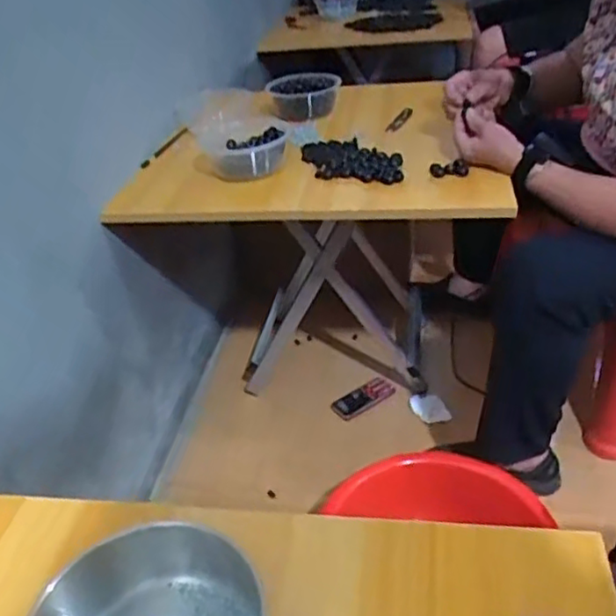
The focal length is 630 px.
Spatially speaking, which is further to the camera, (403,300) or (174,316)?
(403,300)

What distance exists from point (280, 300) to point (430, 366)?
0.372 meters

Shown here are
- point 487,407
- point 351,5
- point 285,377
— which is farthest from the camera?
point 351,5

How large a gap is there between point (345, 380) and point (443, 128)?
557mm

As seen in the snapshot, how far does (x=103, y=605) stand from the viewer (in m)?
0.381

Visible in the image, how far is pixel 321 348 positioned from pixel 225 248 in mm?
460

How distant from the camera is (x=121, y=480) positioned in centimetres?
108.2

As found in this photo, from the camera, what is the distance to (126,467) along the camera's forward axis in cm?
109.3

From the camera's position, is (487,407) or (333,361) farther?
(333,361)

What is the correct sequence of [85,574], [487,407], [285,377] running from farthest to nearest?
[285,377]
[487,407]
[85,574]

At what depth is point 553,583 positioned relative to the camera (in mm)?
402

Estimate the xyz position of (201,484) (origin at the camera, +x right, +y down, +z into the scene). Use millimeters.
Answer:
(-197, 327, 1171)

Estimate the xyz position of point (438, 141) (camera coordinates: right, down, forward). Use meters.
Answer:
(0.217, -0.279, 1.057)

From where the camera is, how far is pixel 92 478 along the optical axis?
98.8 cm

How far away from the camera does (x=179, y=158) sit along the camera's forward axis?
109.6 centimetres

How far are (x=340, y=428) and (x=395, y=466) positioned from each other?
0.759ft

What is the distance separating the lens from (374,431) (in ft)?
3.959

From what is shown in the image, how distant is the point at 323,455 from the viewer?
1.188 metres

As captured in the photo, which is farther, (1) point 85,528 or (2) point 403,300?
(2) point 403,300

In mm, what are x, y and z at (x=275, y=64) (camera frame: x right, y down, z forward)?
(-98, -734, 1908)

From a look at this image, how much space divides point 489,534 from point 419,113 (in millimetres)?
939

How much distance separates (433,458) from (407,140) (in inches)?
20.30

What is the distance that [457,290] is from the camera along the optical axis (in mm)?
1511
